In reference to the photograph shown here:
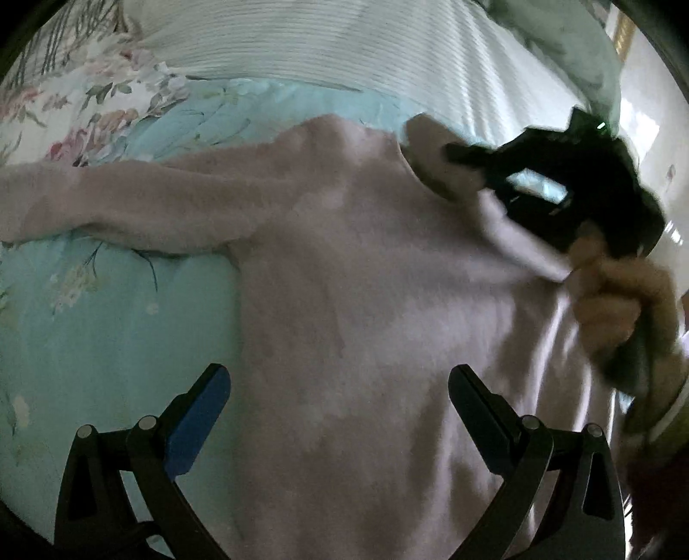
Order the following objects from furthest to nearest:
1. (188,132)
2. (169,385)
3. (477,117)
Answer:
(477,117), (188,132), (169,385)

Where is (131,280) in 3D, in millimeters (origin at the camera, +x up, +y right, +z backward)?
(7, -190, -189)

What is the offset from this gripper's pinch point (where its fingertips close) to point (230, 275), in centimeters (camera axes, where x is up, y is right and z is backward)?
(4.5, -9.3, -8.4)

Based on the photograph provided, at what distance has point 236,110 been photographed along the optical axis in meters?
0.35

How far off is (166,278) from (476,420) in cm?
24.3

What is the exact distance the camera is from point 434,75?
326mm

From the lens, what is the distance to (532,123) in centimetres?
36.1

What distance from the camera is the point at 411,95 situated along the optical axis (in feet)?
1.20

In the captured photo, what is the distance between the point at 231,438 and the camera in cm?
14.7

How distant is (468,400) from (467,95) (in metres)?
0.50

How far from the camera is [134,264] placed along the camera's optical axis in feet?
0.65

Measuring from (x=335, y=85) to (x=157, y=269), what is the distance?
1.312 feet

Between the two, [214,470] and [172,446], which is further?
[214,470]

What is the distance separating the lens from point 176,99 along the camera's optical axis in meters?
0.34

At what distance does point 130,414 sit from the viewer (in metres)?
0.13

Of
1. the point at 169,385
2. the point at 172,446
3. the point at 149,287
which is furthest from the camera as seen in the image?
the point at 149,287

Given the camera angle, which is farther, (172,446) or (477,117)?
(477,117)

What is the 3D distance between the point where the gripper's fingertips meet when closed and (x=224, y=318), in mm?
111

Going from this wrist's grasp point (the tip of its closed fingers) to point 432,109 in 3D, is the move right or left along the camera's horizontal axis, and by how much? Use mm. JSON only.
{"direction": "right", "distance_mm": 166}

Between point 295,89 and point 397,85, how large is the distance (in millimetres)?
177

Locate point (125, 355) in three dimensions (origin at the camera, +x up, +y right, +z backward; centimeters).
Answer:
(-5.3, -16.9, -15.4)

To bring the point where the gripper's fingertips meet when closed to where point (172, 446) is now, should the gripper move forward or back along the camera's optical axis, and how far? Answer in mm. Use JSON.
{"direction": "back", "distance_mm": 76}

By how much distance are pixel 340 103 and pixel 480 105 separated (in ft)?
0.85

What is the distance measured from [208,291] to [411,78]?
0.45 metres

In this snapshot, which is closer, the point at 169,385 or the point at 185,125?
the point at 169,385

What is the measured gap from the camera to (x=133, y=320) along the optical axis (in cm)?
17.2

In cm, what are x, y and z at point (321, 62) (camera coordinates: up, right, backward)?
(37.5, -3.0, -32.7)
